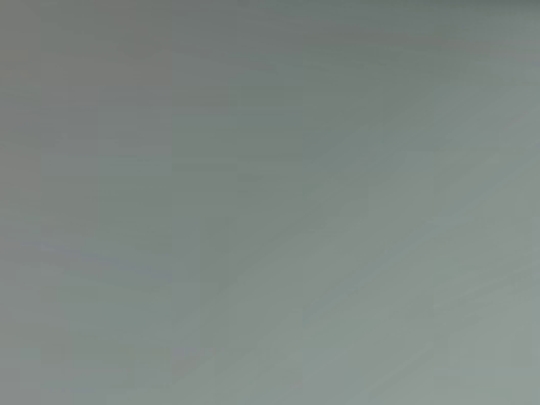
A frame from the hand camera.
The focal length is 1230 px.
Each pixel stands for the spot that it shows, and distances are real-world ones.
Now find how far the spot at (176, 201) is from the spot at (520, 160). A rough figure will do. Roughly 7 inches.
Depth ordering question: the spot at (520, 160) in front of the spot at (530, 7) relative to the camera? Yes.
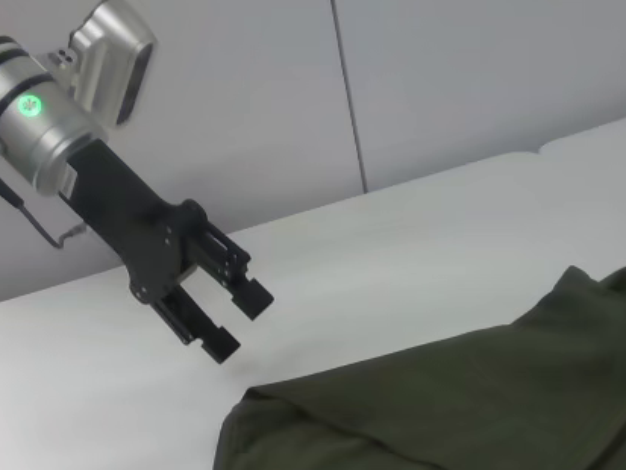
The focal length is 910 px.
Now find how far the grey wall located at (469, 43) is from the spot at (444, 466). A rough figure will do. Roughly 20 inches.
Depth ordering question: the spot at (444, 466) in front of the spot at (464, 28) relative to the camera? Yes.
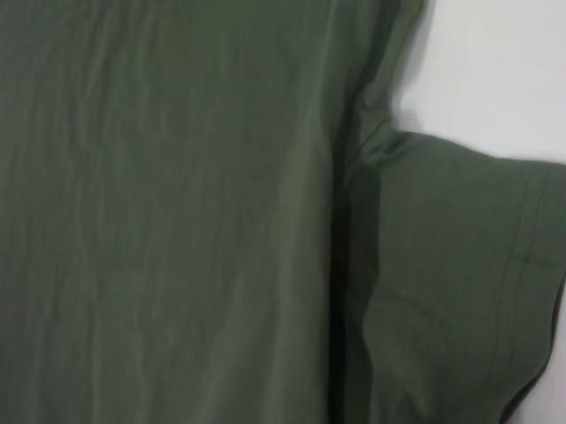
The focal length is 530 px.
Now find how far the shirt located at (176, 221) is from the spot at (114, 84). A rough figure will do. Roughly 5 inches.
Depth ordering question: the shirt located at (176, 221) in front of the spot at (164, 71) relative to the camera? Yes.
